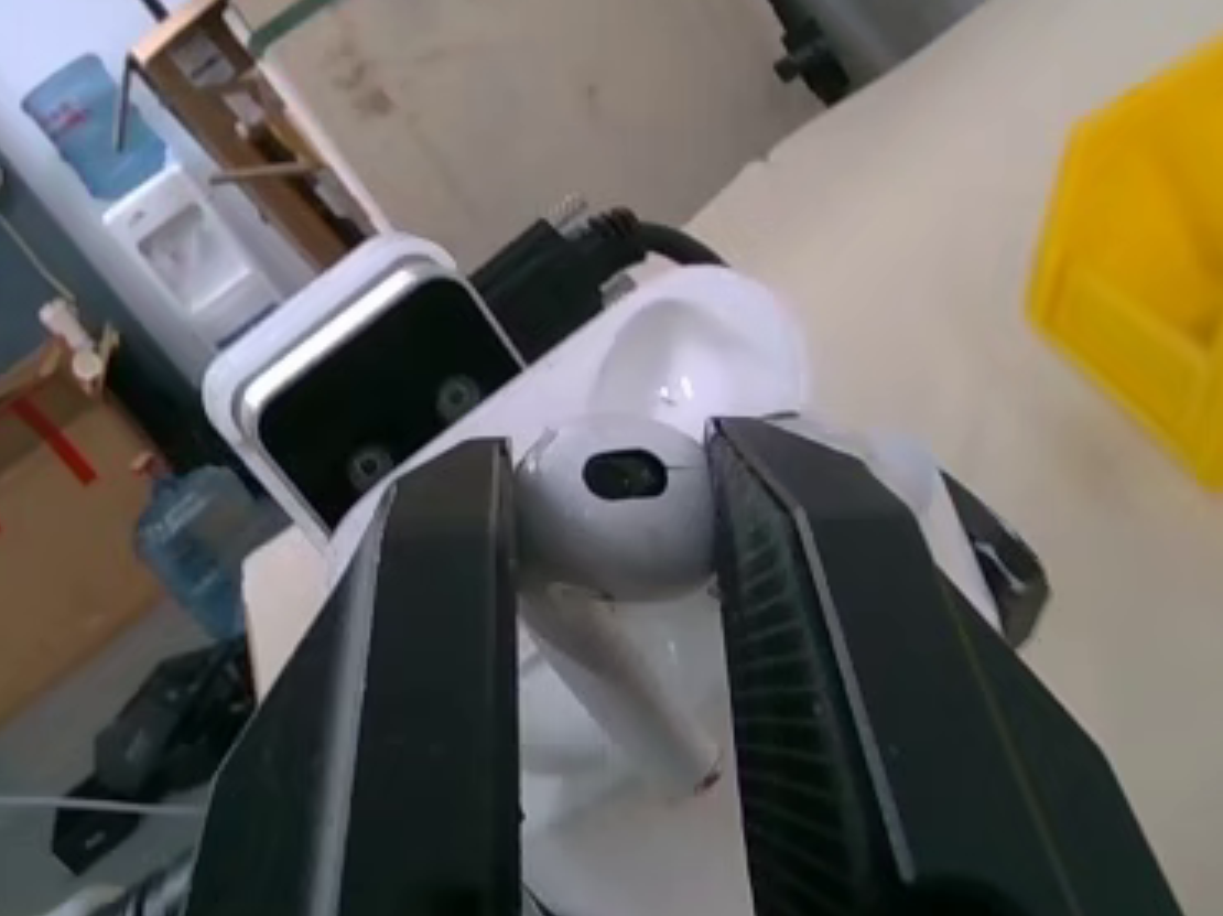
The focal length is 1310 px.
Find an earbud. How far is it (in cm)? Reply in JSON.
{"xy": [626, 481], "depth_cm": 10.6}
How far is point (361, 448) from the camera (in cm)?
22.5
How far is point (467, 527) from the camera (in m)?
0.079
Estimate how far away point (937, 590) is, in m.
0.072
